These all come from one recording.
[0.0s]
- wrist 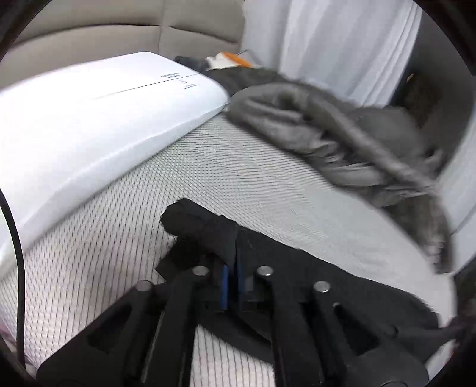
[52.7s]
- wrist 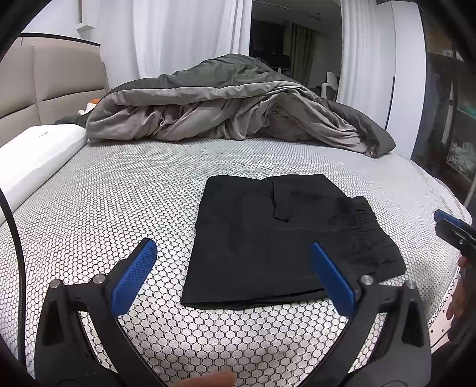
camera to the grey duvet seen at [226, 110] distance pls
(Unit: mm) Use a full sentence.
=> The distance between the lens and the grey duvet seen at [226, 110] is 715 mm.
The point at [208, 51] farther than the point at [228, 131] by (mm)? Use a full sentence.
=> Along the optical axis, the point at [208, 51] is offset behind the point at [228, 131] by 800 mm.
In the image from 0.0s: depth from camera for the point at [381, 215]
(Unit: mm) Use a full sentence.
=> The point at [381, 215] is at a depth of 567 mm.
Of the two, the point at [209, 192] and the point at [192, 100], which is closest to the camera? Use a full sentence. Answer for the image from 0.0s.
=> Between the point at [209, 192] and the point at [192, 100], the one more in the foreground is the point at [209, 192].
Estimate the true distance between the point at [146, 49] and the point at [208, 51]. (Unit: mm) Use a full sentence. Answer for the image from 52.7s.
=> The vector from the point at [146, 49] to the point at [208, 51] has a length of 697 mm.
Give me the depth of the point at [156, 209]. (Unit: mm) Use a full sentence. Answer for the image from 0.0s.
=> The z-distance from the camera to the point at [156, 209] is 295 mm.
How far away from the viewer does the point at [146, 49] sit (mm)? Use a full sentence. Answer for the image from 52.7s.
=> The depth of the point at [146, 49] is 1228 mm.
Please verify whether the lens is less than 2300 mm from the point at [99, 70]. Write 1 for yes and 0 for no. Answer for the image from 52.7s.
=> 1
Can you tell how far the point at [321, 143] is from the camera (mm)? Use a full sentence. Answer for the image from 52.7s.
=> The image puts the point at [321, 143] at a depth of 919 mm.
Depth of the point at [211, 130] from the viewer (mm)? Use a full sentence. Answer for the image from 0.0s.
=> From where the picture was taken, the point at [211, 130] is about 532 mm away.
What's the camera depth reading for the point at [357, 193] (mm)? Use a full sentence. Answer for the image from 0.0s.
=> As far as I can tell, the point at [357, 193] is 588 mm from the camera.
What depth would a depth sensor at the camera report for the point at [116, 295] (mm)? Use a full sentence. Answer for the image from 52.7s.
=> The distance between the lens and the point at [116, 295] is 61 mm.
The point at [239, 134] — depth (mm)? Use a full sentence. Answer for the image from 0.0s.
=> The camera's distance to the point at [239, 134] comes out to 573 mm.
